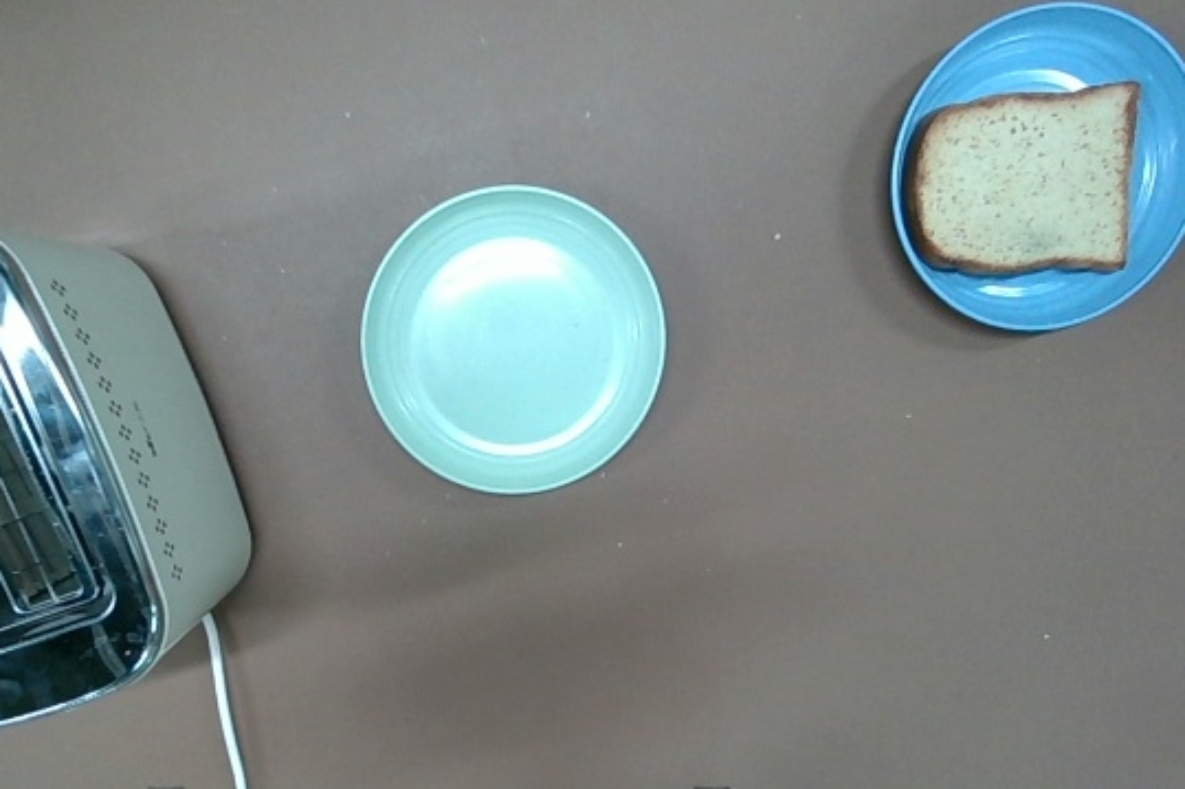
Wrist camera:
The bread at column 1021, row 176 measures 0.139 m across.
Looking through the camera, the blue plate at column 1058, row 45 is about 0.542 m away.
Measured point to point, the blue plate at column 1058, row 45 and the bread at column 1021, row 176 are 0.089 m apart.
